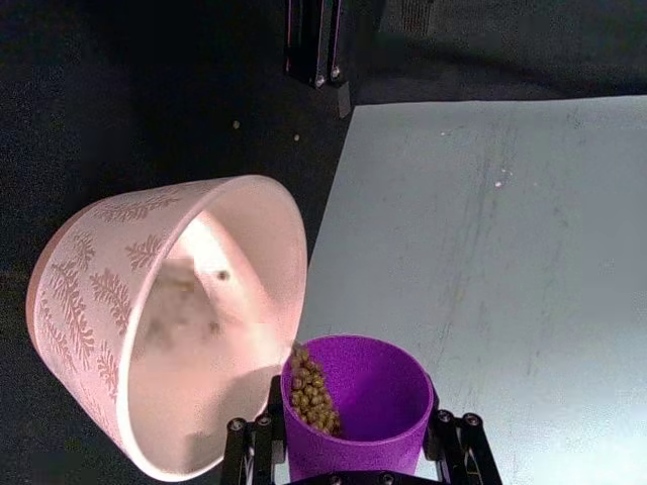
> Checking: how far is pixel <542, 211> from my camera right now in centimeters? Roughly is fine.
Roughly 68 cm from the viewpoint.
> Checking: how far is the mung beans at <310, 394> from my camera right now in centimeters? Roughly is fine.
Roughly 15 cm from the viewpoint.
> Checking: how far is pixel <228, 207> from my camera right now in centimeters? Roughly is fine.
Roughly 20 cm from the viewpoint.
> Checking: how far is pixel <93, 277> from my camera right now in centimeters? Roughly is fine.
Roughly 14 cm from the viewpoint.
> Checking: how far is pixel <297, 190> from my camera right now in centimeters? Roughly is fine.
Roughly 39 cm from the viewpoint.
